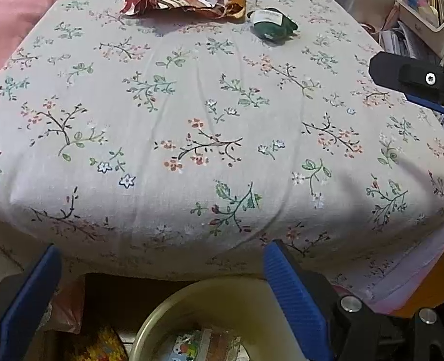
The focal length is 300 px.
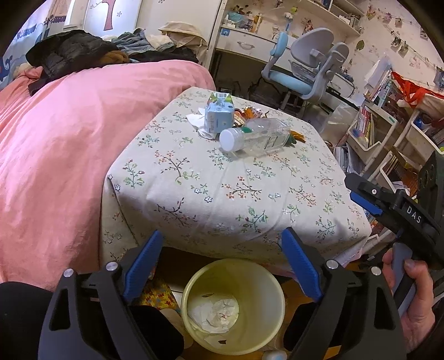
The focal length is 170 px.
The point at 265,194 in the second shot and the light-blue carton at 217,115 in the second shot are 6.2 inches apart.
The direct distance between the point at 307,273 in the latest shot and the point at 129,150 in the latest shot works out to 10.5 inches.
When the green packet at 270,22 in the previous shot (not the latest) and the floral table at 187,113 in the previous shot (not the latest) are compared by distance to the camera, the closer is the floral table.
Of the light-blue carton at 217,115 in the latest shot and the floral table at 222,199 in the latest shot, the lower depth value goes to the floral table.
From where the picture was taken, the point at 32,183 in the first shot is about 6.0 inches away.
